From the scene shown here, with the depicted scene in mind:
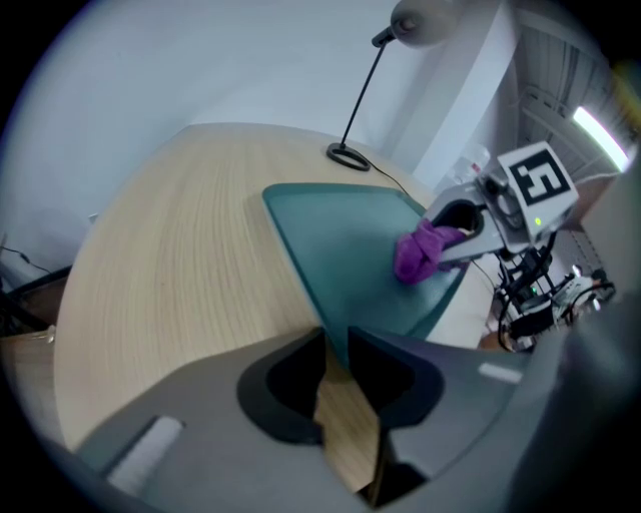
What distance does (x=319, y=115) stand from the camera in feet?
1.994

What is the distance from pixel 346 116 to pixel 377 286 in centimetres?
93.7

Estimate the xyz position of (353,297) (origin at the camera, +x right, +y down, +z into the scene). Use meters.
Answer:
(0.031, 0.041, 0.142)

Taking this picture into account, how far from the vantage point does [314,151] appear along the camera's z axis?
0.399 meters

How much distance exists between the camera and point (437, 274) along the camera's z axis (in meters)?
0.204

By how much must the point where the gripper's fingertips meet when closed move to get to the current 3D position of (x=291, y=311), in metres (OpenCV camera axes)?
(-0.032, -0.007, 0.009)

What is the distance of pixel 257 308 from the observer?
4.42 inches

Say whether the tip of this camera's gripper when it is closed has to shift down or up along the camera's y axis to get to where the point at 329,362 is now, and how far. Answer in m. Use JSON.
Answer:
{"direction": "down", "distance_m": 0.038}

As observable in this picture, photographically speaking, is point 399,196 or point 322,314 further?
point 399,196

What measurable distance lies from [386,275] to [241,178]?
261mm

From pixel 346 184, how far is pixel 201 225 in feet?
0.814

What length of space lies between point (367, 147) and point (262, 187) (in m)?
0.799

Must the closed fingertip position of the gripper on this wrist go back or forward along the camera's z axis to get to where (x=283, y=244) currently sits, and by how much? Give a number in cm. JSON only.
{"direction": "forward", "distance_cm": 4.8}

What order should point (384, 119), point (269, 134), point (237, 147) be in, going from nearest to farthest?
1. point (237, 147)
2. point (269, 134)
3. point (384, 119)

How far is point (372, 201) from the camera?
0.282 meters

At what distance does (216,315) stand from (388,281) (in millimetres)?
174

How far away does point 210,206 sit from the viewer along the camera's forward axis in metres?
0.162

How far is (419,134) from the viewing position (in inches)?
28.80

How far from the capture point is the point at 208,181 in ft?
0.628

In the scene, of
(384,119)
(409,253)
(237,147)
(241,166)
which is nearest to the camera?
(409,253)

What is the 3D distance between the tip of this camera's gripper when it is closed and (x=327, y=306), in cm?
2.1

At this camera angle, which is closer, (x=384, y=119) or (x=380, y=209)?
(x=380, y=209)

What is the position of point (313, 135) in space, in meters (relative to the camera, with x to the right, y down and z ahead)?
(-0.033, -0.531, 0.567)

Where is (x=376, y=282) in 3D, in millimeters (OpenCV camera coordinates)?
(61, 30, 161)

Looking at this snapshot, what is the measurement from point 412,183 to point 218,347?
685mm

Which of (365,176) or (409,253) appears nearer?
(409,253)

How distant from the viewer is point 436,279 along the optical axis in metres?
0.195
